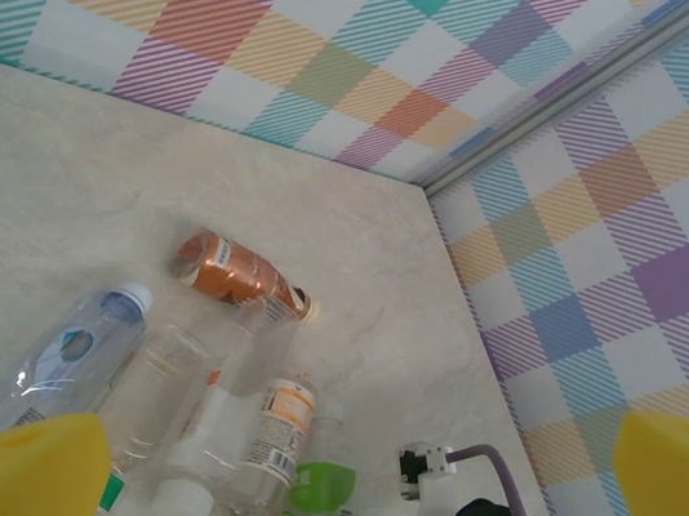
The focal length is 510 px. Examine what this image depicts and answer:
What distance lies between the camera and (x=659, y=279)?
0.723 metres

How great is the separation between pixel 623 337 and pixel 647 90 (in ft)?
1.230

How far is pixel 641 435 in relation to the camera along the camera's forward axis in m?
0.085

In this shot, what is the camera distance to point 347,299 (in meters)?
0.655

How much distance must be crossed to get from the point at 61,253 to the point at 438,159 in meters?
0.660

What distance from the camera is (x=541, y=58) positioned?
725mm

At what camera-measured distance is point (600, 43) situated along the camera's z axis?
731mm

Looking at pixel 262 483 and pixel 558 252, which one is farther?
pixel 558 252

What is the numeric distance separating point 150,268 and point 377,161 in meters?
0.481

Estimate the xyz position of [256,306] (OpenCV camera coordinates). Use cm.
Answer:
(-8.6, 4.7, 50.0)

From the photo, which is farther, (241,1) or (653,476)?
(241,1)

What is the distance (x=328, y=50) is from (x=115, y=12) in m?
0.230

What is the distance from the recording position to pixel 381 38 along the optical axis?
1.958 ft

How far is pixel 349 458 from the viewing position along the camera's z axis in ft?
1.766

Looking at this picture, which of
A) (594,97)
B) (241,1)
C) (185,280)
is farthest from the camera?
(594,97)

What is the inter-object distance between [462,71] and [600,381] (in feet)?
1.670

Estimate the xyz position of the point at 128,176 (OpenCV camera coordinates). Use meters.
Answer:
(-0.214, -0.081, 0.503)

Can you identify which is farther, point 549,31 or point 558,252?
point 558,252

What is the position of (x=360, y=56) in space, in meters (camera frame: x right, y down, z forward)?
(0.020, -0.248, 0.614)

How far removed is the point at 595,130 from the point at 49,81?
2.473ft

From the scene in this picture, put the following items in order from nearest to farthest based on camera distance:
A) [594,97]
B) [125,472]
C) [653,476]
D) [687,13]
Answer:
1. [653,476]
2. [125,472]
3. [687,13]
4. [594,97]

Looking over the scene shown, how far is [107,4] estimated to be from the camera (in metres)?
0.457

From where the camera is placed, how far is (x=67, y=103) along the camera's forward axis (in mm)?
491
